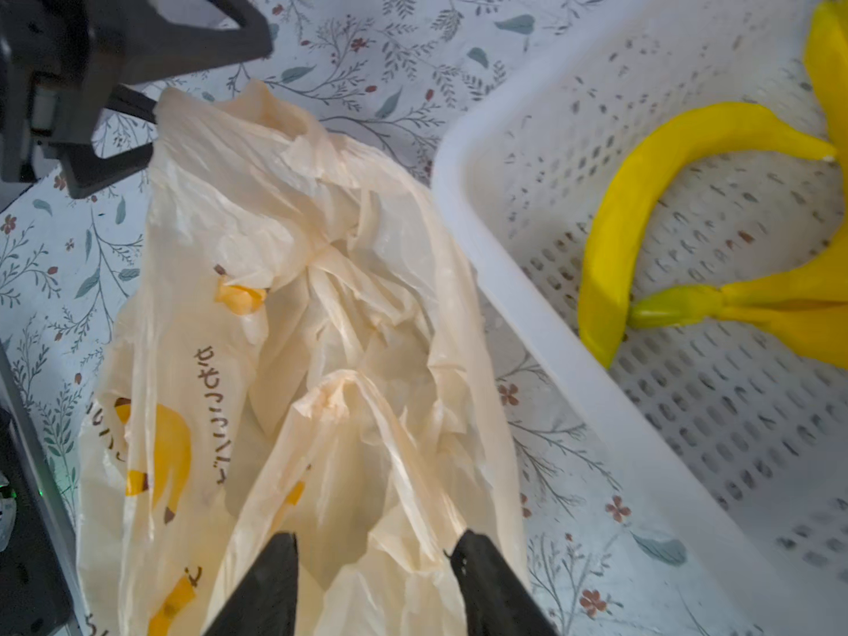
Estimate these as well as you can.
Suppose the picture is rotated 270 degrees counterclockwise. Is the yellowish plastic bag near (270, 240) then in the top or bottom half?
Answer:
Top
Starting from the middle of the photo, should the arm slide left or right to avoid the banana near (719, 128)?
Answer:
Left
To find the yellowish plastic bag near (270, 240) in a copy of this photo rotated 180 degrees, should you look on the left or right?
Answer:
Right
